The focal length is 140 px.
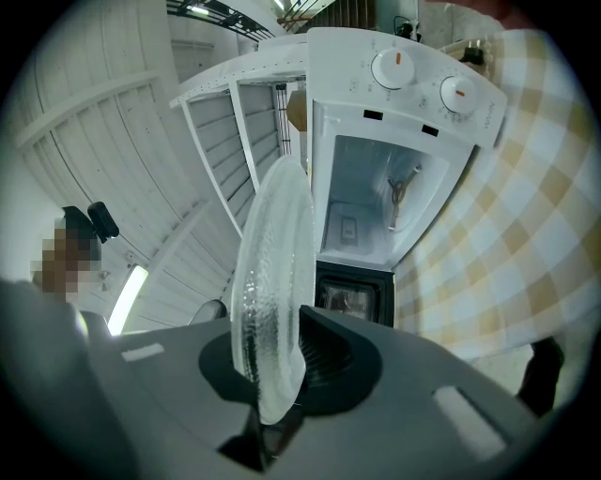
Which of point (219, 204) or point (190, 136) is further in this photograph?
point (219, 204)

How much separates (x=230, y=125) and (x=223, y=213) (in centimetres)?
157.6

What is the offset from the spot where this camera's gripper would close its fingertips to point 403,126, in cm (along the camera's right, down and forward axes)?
(13.6, -19.1, 1.8)

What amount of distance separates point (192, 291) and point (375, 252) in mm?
2843

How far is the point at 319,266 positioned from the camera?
359 millimetres

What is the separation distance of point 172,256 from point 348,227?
7.722 ft

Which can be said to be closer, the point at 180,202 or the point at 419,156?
the point at 419,156

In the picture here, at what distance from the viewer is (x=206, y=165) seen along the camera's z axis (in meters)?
0.944

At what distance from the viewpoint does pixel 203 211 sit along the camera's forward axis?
1.905 meters

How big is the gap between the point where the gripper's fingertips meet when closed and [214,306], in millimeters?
112

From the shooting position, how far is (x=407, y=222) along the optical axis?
26.3 centimetres

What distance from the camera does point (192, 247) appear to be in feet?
6.571

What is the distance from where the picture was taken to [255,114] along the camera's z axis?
30.30 inches

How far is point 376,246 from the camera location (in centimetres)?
38.5

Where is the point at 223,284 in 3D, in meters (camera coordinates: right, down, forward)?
(-1.743, 1.098, 2.965)

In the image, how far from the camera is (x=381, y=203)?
0.444m

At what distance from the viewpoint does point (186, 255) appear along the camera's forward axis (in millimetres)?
1901

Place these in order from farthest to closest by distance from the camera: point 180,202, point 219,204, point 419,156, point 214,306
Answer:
point 219,204
point 180,202
point 419,156
point 214,306

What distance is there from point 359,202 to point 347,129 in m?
0.391

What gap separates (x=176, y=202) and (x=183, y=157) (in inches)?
24.79

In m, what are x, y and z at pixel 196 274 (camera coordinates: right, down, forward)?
(-1.817, 0.657, 2.149)

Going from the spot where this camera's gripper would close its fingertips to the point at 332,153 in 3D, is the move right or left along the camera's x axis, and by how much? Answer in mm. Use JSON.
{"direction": "right", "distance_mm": 54}

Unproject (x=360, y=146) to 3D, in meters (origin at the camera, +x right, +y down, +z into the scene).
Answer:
(0.183, -0.273, 0.364)

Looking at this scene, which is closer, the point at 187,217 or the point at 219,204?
the point at 187,217

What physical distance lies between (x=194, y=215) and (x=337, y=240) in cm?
216.7

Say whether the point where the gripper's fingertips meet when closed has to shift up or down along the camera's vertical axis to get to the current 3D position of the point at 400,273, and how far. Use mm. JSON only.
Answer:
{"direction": "down", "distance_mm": 40}

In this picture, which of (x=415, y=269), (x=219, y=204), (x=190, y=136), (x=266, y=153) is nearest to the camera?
(x=415, y=269)
